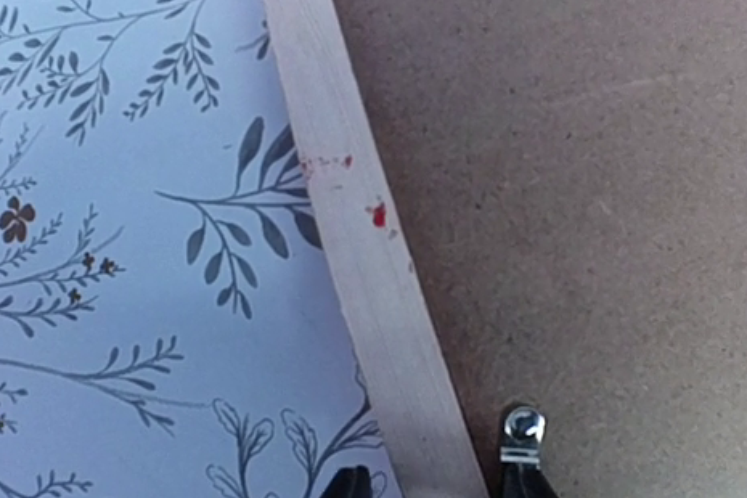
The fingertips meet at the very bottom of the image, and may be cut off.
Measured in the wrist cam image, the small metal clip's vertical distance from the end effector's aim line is 0.4 cm up.
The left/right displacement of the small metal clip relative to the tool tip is 1.8 cm right.
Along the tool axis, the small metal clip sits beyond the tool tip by 1.3 cm.
